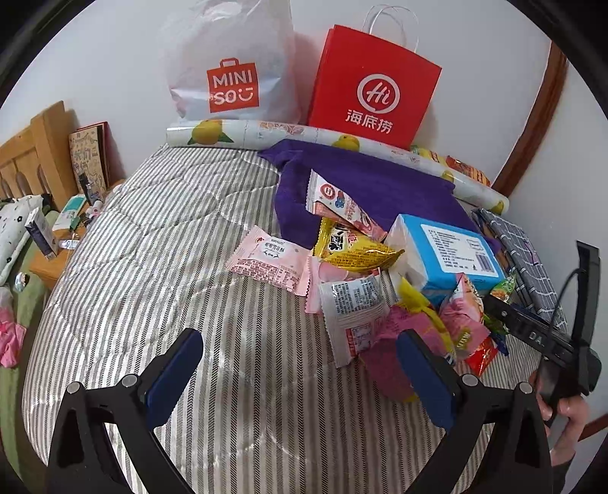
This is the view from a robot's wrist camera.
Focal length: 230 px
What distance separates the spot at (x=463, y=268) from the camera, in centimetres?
19.7
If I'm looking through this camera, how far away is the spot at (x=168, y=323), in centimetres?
16.6
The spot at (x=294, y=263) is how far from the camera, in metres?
0.211
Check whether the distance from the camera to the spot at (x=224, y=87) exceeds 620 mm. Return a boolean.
false
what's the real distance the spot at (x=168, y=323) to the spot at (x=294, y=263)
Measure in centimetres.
12.3
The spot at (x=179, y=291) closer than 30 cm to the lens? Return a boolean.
true
